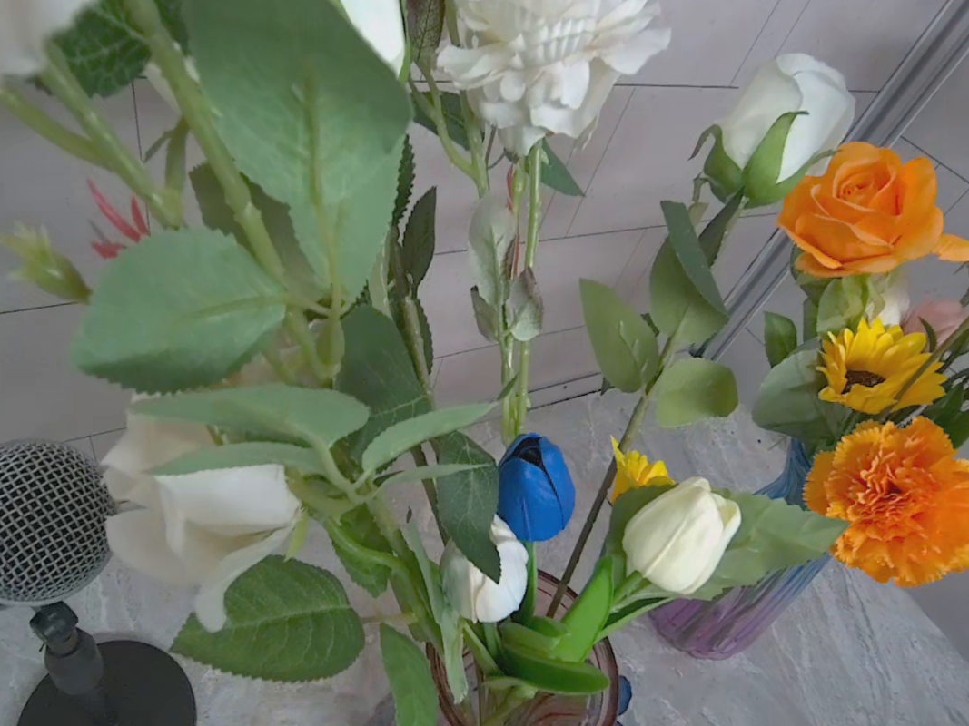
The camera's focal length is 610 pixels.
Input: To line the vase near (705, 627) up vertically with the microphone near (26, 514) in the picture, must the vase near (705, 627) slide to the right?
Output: no
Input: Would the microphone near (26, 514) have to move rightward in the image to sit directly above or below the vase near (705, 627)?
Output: yes
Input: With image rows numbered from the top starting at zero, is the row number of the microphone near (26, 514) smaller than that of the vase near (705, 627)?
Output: yes
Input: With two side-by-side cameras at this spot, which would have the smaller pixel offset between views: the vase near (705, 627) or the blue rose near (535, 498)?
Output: the vase
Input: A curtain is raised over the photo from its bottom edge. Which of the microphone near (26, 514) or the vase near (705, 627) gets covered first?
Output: the vase
